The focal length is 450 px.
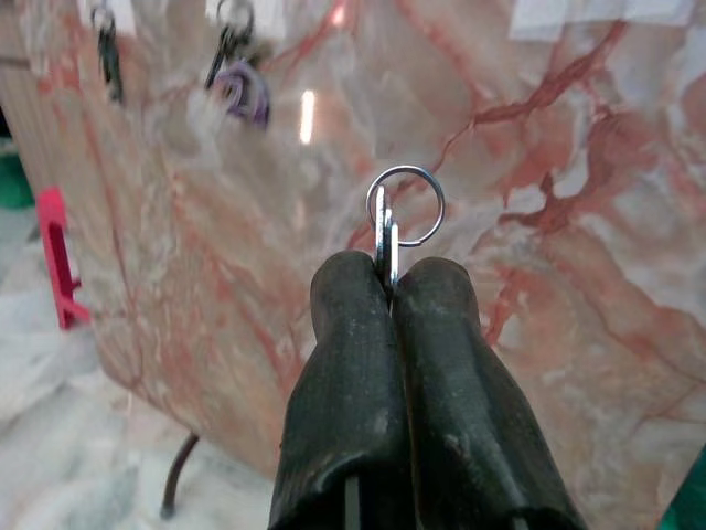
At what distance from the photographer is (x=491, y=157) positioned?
32.5 centimetres

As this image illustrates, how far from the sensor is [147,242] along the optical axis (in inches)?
23.63

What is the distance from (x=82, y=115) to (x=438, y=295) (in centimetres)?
66.0

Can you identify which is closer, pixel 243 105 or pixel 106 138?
pixel 243 105

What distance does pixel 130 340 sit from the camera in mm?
722

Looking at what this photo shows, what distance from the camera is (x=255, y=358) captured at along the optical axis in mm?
556

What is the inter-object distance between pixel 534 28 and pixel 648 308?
0.20m

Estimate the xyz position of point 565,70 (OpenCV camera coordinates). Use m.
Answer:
(0.132, -0.124, 0.282)

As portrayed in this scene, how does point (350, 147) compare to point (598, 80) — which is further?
point (350, 147)

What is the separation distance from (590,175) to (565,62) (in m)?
0.07

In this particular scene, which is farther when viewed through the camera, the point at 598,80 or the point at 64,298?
the point at 64,298

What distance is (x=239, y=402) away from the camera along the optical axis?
0.61 meters

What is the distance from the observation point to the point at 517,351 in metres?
0.36

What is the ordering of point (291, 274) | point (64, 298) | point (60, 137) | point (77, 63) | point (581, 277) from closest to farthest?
point (581, 277)
point (291, 274)
point (77, 63)
point (60, 137)
point (64, 298)

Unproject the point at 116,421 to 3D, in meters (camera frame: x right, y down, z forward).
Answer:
(-0.563, 0.365, 1.043)

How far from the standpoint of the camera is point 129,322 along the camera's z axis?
27.64 inches

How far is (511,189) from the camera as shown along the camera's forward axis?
12.78 inches

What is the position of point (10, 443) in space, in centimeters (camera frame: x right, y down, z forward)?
(-75.9, 39.0, 97.9)

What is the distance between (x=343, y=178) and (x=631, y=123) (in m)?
0.22

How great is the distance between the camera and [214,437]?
67.9 centimetres

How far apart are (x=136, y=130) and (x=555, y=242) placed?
1.579 ft

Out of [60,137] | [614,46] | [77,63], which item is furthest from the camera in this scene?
[60,137]

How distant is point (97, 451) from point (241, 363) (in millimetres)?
637
